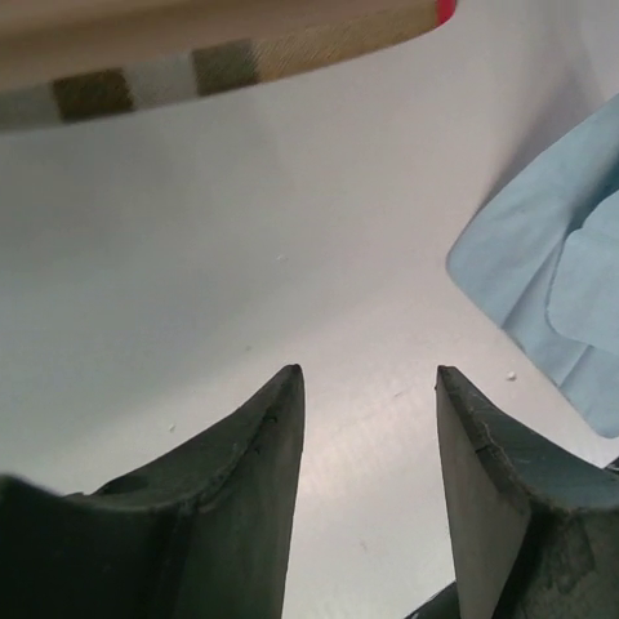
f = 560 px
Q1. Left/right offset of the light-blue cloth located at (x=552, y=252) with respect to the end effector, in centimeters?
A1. right 8.3 centimeters

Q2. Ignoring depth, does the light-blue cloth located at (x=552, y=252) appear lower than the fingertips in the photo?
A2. no

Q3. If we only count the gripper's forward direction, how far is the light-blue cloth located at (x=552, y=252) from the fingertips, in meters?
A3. ~0.101 meters

